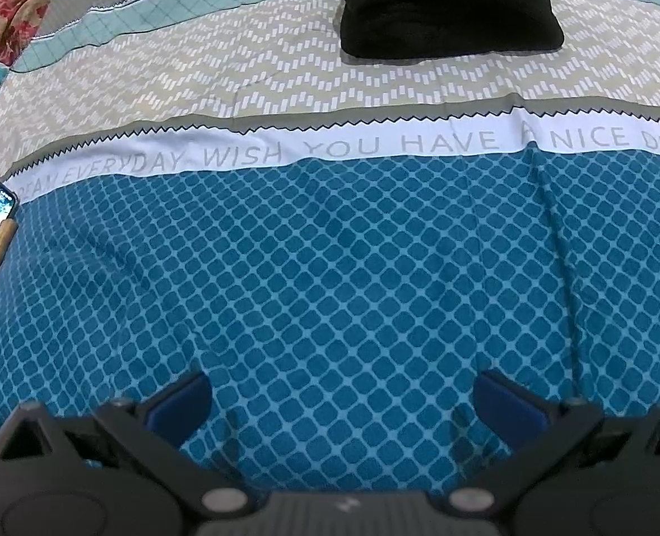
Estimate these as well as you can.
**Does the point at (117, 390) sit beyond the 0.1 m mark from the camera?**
Yes.

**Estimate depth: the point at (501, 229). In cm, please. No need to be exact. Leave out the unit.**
24

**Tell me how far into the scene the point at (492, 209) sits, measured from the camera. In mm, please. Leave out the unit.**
245

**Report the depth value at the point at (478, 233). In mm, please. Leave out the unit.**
238

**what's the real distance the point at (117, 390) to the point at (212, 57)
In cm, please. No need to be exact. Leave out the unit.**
37

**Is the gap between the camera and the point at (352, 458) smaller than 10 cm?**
No.

